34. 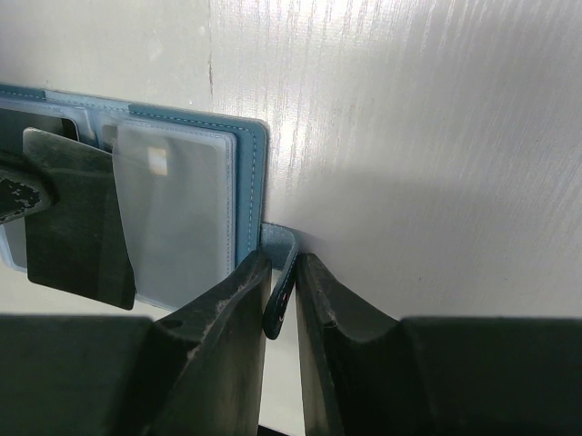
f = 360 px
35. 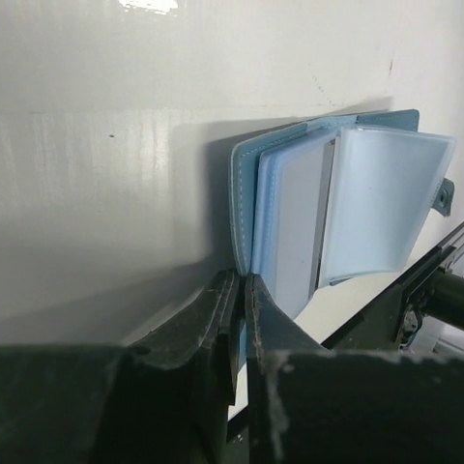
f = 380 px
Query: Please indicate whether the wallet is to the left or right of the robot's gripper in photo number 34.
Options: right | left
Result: left
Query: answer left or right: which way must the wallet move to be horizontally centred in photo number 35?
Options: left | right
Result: left
